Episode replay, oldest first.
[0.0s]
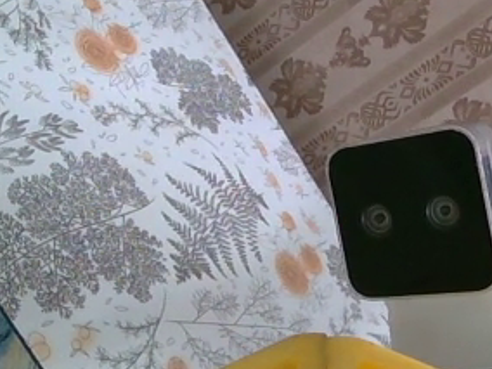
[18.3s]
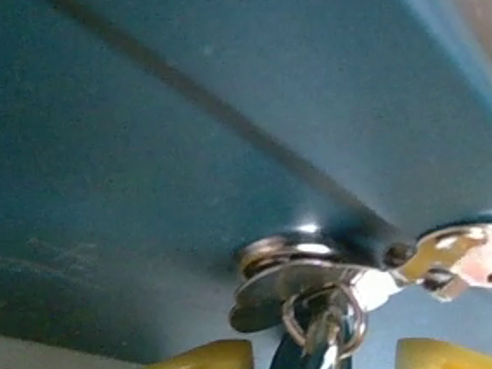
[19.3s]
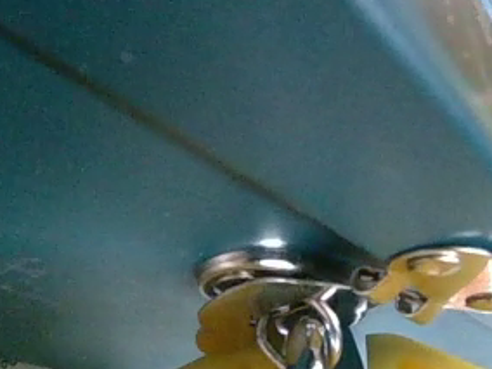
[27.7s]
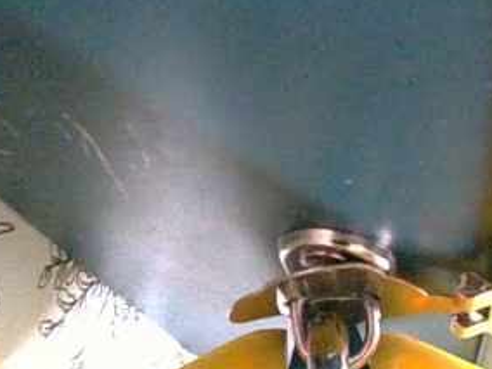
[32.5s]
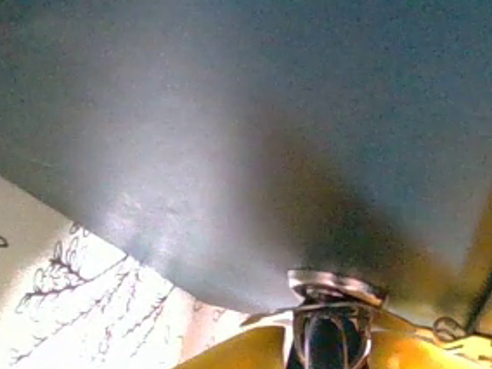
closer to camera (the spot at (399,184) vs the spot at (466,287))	The spot at (399,184)
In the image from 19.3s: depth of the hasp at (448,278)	74mm
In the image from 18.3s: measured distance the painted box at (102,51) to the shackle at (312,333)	44mm
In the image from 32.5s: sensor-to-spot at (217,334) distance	184mm
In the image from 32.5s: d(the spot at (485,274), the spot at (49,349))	68mm
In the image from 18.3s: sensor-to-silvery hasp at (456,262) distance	73mm
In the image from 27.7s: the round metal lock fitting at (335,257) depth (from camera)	76mm
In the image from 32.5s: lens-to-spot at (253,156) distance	58mm
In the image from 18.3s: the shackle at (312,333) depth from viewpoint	77mm
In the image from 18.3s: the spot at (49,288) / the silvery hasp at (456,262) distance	46mm
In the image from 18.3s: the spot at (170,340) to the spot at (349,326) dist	33mm
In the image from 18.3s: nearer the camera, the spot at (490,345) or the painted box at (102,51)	The painted box at (102,51)
